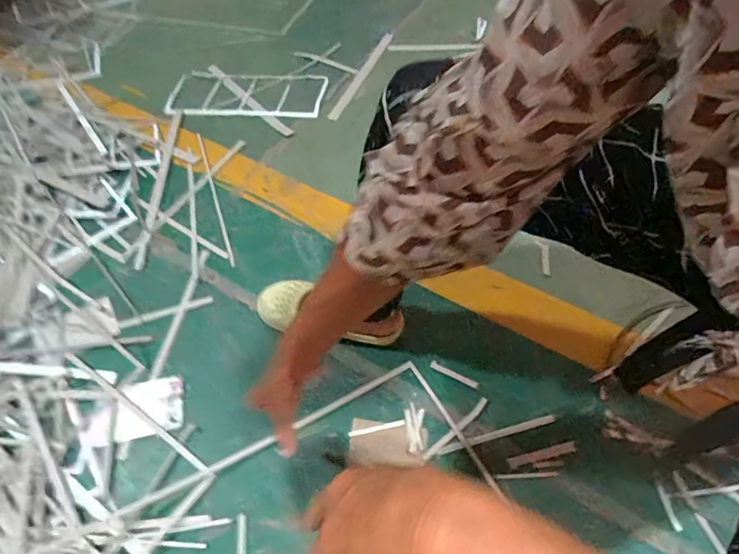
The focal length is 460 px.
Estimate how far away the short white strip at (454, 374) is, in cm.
74.0
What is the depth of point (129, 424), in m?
0.73
